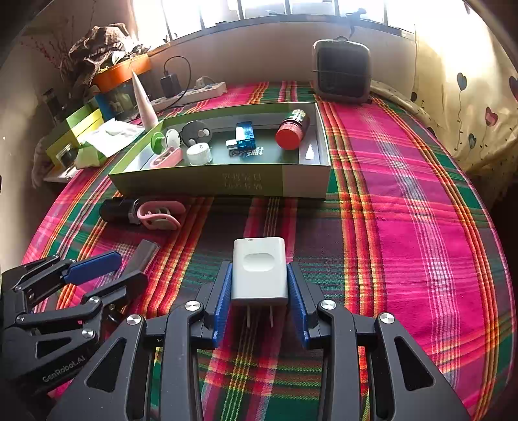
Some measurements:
Not the length, the width: how wide is the red lid in cm? Roughly is fine. Answer: 3 cm
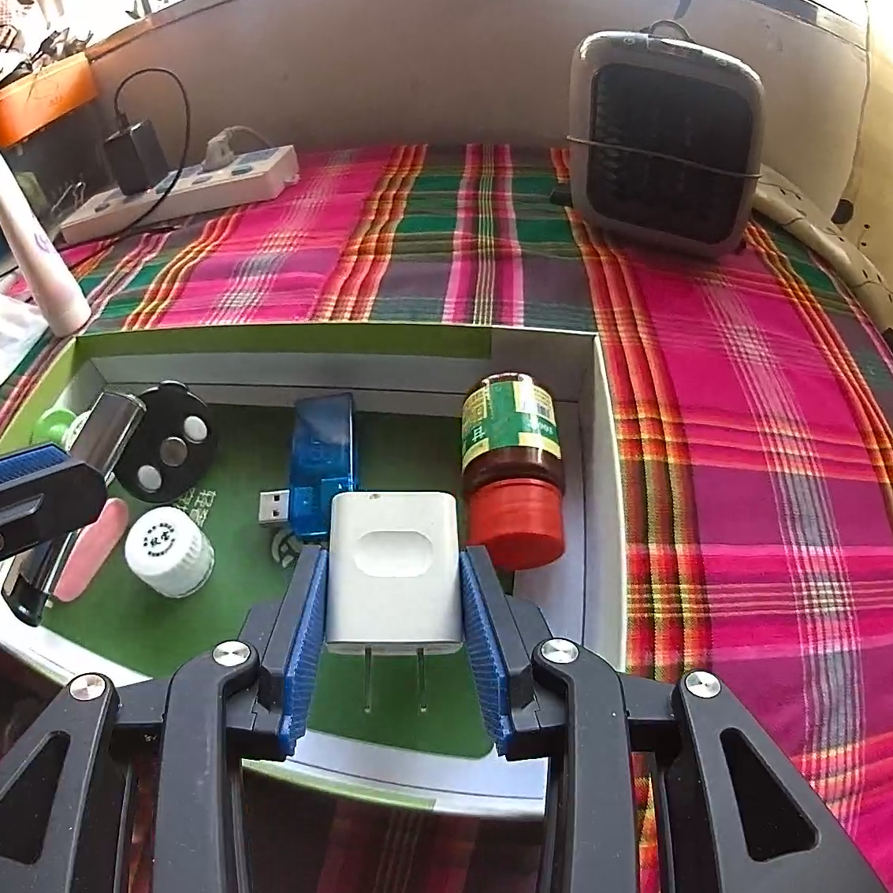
Not the length, the width: how wide is the jar in cm? Roughly is fine. Answer: 3 cm
